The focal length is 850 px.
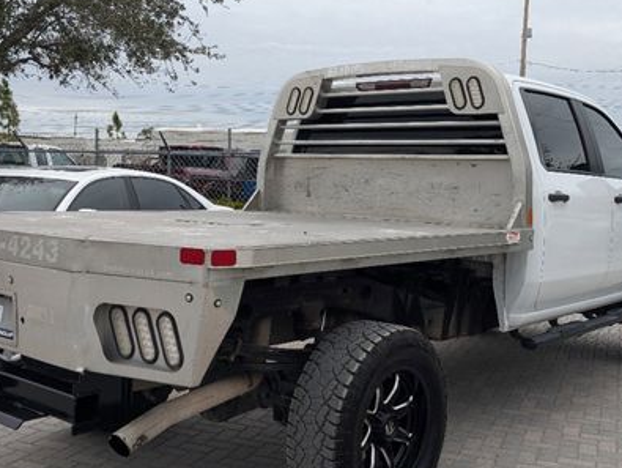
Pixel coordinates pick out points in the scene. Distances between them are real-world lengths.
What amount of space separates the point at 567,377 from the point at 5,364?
4.58 meters

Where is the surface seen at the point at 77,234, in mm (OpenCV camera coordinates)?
(-934, 0, 3401)

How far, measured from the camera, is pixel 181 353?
3029 millimetres

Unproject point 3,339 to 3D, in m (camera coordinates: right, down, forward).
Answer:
(-1.28, 0.44, 3.53)

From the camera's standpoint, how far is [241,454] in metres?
4.75

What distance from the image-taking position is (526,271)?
15.7 feet

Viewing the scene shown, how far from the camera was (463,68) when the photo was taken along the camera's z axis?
4974 millimetres

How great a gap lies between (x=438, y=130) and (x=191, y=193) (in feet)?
9.81

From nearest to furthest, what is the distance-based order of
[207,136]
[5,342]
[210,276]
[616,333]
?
[210,276]
[5,342]
[616,333]
[207,136]

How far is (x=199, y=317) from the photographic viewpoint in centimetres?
295

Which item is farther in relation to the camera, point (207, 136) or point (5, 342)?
point (207, 136)

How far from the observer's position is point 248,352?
3623mm

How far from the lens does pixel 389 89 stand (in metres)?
5.44

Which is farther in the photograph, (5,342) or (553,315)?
(553,315)

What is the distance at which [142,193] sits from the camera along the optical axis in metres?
7.12

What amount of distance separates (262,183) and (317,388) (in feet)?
8.95

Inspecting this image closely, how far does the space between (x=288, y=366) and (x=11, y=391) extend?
1.19m

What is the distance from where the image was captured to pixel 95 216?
4.74 metres

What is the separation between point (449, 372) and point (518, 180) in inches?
96.6

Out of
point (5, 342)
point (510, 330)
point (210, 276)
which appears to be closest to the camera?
point (210, 276)

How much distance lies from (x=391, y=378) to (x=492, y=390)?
2.80 metres

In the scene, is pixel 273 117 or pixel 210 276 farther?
pixel 273 117

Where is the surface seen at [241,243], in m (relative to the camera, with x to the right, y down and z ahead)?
(-0.25, 0.03, 3.09)
